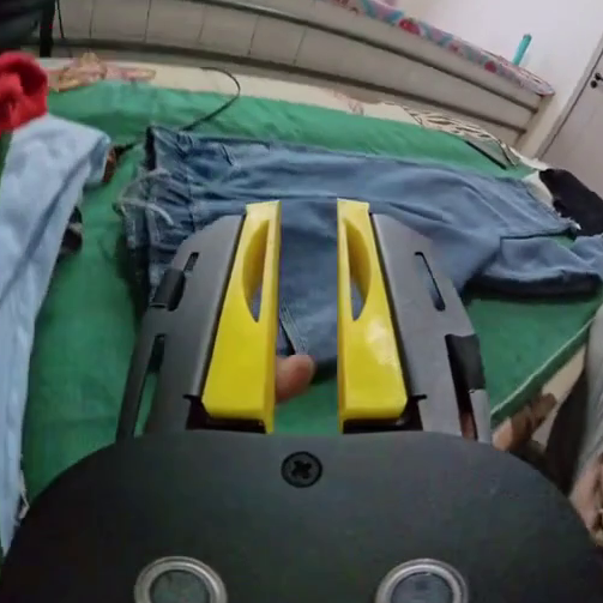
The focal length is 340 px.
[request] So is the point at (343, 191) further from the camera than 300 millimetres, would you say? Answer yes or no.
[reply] yes
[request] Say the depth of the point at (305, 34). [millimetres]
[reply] 1362 millimetres
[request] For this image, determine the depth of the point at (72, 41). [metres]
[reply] 0.965 metres
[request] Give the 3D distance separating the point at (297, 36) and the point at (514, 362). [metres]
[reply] 1.731 metres
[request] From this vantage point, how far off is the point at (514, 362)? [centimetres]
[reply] 50.2 centimetres
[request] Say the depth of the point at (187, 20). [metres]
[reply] 1.129 metres
